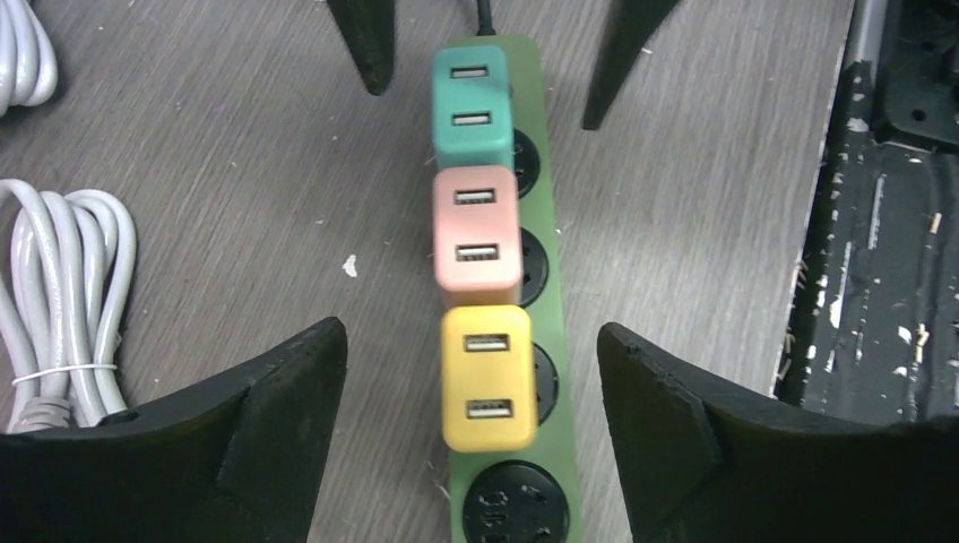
What's the z-distance of the yellow plug located at (491,417) from the camera (cm)? Roughly is fine.
=> 13
What's the distance to the socket located at (513,508) from the camera position (cm)? Roughly is fine.
=> 17
What is the real-world size of the yellow plug located at (491,417) at its longest (cm)? Roughly is fine.
=> 4
For the yellow plug located at (491,417), is its width over 1.3 centimeters? (Y/N)
=> Y
Find the real distance, not the image one, between the yellow plug located at (491,417) and the socket located at (513,508). Report lengths in cm. Roughly is fine.
=> 5
